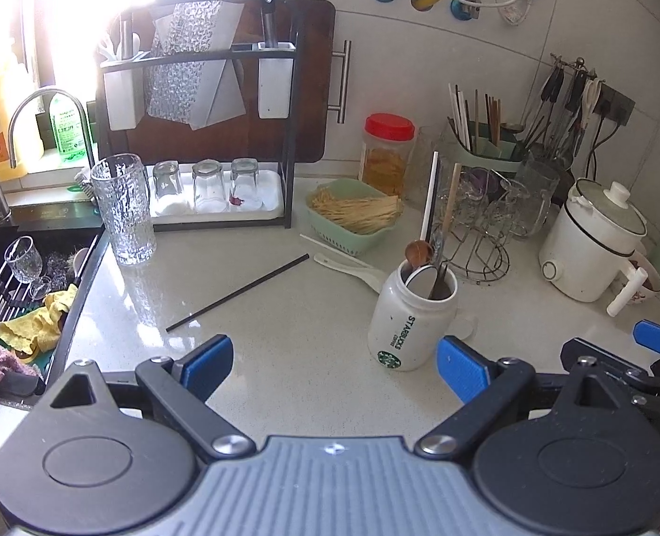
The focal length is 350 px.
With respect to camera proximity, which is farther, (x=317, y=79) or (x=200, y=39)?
(x=317, y=79)

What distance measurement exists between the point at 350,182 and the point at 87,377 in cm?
57.0

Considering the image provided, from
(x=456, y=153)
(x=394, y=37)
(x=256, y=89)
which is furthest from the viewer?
(x=456, y=153)

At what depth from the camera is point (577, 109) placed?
543 millimetres

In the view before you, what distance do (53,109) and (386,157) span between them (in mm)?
708

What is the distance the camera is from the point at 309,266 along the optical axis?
1.751 ft

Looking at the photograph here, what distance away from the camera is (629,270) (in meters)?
0.45

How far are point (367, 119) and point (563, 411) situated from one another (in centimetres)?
61.6

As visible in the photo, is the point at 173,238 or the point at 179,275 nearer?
the point at 179,275

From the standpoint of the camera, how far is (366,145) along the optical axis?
0.61 m

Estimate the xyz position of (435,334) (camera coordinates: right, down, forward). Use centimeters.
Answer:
(11.6, 7.3, 37.1)

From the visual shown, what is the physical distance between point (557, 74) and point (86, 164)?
101.5 centimetres

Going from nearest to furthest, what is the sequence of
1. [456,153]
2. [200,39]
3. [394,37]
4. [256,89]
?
1. [200,39]
2. [256,89]
3. [394,37]
4. [456,153]

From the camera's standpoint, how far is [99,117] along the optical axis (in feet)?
1.28

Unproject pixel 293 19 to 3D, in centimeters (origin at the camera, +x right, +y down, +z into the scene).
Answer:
(-4.8, -31.4, 36.4)

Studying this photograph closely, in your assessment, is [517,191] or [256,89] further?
[517,191]

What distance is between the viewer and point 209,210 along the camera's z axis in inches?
22.78

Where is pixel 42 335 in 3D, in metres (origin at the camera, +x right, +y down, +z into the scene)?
(-0.451, 0.109, 0.408)

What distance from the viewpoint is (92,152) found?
19.56 inches

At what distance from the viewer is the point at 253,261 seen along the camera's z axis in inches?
20.70

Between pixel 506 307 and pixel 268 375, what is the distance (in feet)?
1.26

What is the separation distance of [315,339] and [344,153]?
417 mm

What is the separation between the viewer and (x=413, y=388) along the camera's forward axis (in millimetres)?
401
